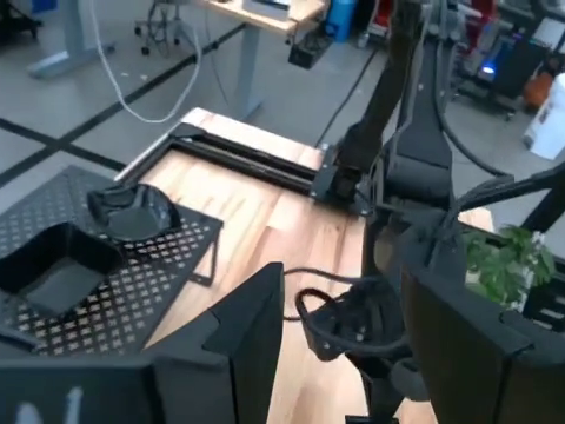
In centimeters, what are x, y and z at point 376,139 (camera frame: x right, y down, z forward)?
(16.1, -12.4, 64.5)

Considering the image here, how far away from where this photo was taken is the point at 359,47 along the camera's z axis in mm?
4162

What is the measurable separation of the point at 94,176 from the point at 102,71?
2.518m

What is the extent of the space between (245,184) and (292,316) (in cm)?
30.5

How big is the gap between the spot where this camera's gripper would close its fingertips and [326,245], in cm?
58.6

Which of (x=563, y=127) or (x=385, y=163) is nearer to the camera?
(x=385, y=163)

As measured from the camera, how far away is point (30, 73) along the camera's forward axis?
2438 millimetres

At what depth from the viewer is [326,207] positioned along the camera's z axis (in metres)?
0.764

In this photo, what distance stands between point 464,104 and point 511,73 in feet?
1.606

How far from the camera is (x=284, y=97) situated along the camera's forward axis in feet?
9.602

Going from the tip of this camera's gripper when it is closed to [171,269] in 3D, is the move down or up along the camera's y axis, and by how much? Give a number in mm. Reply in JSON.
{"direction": "down", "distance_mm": 43}

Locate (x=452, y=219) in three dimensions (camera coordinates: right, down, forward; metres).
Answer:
(0.132, 0.006, 0.285)

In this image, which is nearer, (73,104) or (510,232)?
(510,232)

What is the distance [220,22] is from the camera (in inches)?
140.73

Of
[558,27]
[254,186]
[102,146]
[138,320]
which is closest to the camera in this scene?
[138,320]

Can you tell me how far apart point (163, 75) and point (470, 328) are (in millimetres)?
2991

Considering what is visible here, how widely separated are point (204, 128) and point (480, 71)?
11.891ft

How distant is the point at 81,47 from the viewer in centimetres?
263.4

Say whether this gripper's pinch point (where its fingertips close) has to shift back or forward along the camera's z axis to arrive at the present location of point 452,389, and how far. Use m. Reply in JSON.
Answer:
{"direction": "back", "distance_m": 0.035}

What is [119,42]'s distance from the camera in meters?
2.976

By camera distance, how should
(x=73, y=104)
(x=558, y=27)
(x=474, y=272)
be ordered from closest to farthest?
1. (x=474, y=272)
2. (x=73, y=104)
3. (x=558, y=27)

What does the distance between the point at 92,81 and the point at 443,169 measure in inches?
106.03

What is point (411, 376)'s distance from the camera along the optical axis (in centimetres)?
29.1

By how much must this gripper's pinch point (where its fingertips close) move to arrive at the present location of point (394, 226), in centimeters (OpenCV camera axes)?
(7.6, -0.8, 20.4)

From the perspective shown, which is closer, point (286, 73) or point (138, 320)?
point (138, 320)

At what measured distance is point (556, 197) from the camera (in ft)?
2.034

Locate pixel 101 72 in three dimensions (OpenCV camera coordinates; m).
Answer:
(-1.205, -0.934, 2.637)
